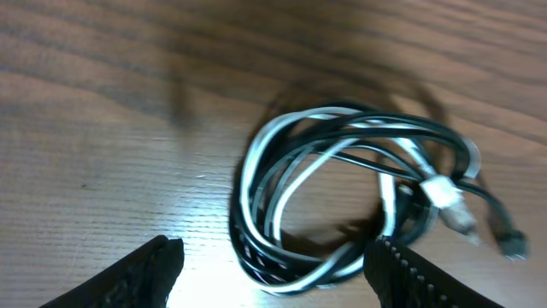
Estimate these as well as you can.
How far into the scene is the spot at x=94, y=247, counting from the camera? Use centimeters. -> 14.8 centimeters
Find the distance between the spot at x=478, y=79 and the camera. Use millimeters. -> 173 millimeters
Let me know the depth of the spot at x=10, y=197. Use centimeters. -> 13.5 centimeters
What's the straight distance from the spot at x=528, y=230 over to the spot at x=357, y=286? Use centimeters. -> 14.1 centimeters
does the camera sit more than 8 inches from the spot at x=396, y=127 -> no
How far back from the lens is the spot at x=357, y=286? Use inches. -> 7.4 inches
